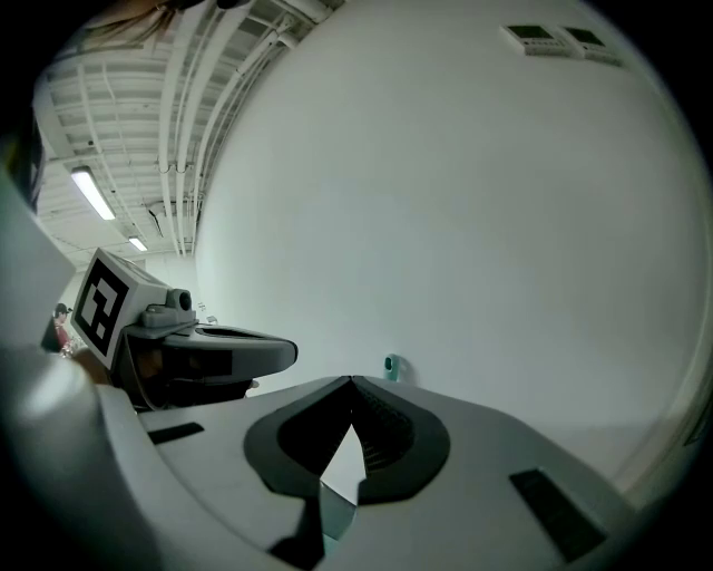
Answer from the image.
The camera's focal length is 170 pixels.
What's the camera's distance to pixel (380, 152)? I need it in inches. 8.6
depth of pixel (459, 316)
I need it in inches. 7.7
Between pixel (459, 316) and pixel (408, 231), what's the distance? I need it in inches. 5.2
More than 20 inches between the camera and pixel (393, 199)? No
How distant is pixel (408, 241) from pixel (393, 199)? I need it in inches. 2.6
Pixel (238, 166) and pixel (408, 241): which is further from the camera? pixel (238, 166)
